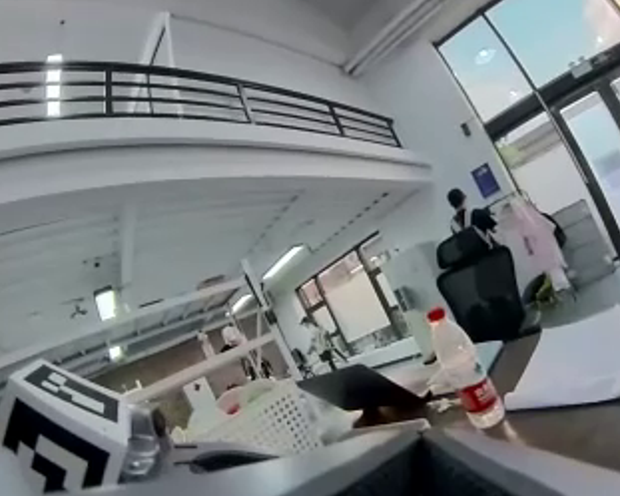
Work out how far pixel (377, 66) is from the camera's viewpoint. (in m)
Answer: 4.581m
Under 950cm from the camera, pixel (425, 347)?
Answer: yep
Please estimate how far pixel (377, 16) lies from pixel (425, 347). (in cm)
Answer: 526.2cm
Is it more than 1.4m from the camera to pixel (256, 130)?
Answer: yep
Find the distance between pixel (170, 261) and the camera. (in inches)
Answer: 146.5in
